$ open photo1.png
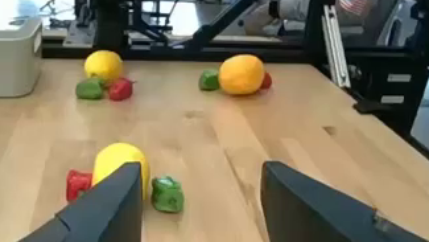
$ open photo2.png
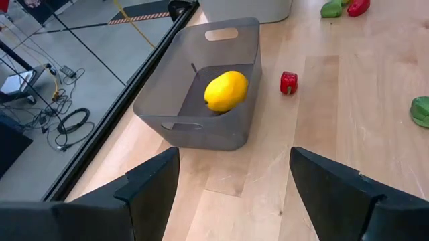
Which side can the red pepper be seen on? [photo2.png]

right

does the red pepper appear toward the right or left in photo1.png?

left

